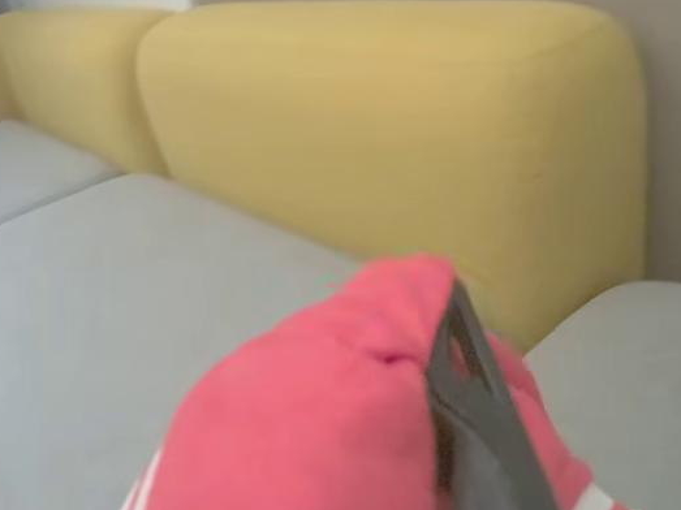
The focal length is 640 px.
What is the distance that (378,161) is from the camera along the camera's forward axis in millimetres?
935

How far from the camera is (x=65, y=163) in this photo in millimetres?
1838

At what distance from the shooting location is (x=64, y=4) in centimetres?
264.6

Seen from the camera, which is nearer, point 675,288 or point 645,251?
point 675,288

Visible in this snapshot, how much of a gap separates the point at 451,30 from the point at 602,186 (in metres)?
0.293

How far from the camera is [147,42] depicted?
149.8cm

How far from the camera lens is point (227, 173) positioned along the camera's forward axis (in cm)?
138.3

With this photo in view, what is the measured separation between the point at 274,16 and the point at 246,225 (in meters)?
0.393

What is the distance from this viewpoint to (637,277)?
0.957 metres

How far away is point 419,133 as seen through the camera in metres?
0.835

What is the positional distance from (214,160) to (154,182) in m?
0.222

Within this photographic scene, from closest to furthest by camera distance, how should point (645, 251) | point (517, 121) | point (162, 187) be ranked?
point (517, 121)
point (645, 251)
point (162, 187)

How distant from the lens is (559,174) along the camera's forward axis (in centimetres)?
75.9

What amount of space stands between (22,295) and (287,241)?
0.456 metres

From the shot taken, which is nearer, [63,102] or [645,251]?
[645,251]

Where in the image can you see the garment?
(301, 462)

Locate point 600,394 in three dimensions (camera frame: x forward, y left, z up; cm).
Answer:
(62.2, -26.4, -14.3)

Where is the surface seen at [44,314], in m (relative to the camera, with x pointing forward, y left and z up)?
(1.073, 0.469, -0.094)
